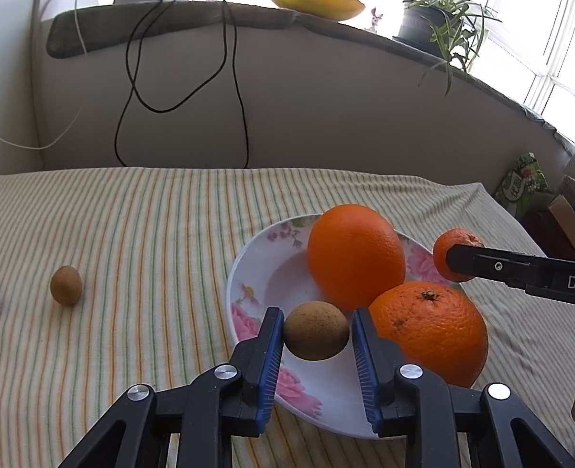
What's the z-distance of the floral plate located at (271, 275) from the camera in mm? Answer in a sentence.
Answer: The range from the camera to the floral plate located at (271, 275) is 201 mm.
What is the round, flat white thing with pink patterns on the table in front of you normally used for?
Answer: Serving or holding food
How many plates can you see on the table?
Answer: There is one plate on the table.
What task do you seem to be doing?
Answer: I seem to be moving a small, round brown object to or from the plate.
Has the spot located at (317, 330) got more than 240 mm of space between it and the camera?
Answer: No.
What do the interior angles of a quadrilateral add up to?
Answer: They add up to 360 degrees.
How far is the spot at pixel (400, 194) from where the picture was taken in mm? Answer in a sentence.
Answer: The distance from the camera to the spot at pixel (400, 194) is 360 mm.
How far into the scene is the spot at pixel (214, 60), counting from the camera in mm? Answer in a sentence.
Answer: The camera is separated from the spot at pixel (214, 60) by 396 mm.
